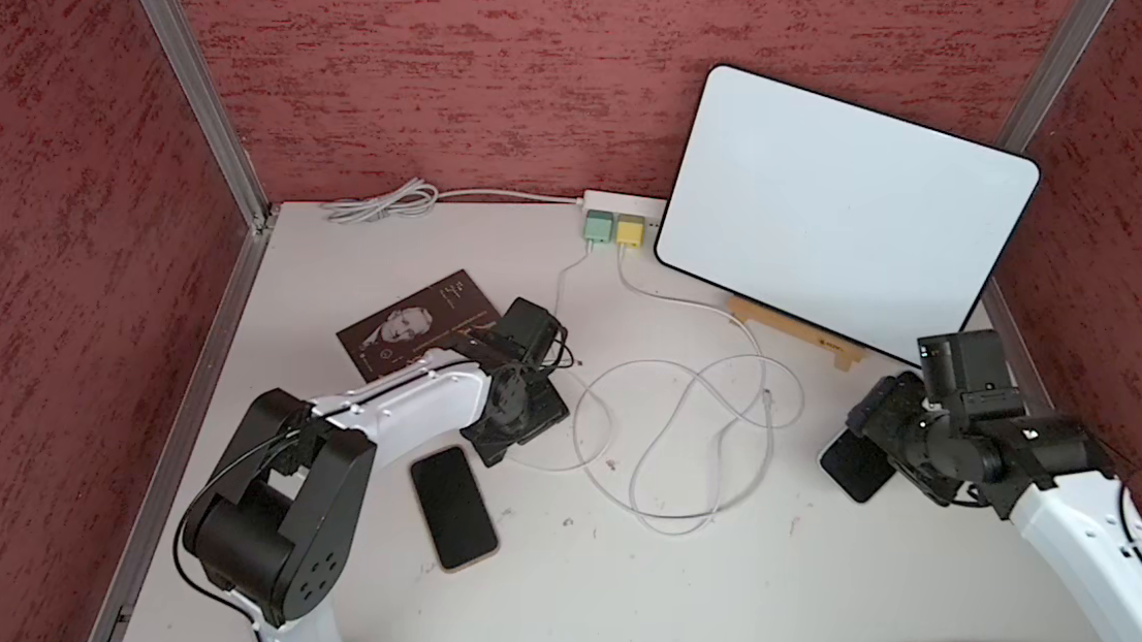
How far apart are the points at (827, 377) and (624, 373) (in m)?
0.28
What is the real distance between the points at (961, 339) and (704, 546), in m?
0.42
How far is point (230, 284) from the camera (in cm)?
119.8
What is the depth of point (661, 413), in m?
1.00
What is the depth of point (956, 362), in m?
0.62
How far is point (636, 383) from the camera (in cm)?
102.5
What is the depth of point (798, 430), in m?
0.99
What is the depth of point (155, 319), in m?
0.98
